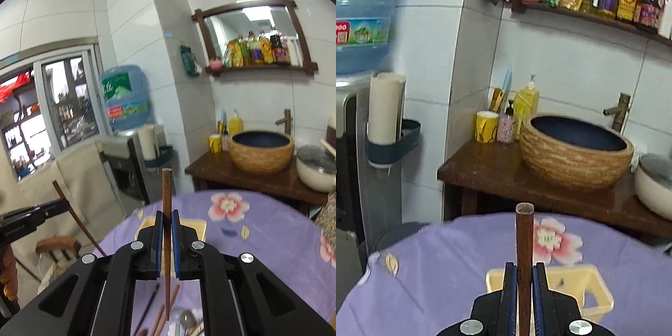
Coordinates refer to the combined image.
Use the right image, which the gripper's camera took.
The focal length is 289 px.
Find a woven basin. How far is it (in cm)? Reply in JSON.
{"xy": [577, 152], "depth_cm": 77.8}
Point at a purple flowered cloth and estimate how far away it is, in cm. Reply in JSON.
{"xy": [429, 283], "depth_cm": 46.7}
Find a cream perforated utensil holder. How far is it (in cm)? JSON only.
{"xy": [596, 286], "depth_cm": 34.8}
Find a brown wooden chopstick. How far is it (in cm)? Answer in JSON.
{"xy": [524, 241], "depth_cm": 11.9}
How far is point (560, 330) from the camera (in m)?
0.085
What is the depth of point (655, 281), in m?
0.566
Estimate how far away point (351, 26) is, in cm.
52.1
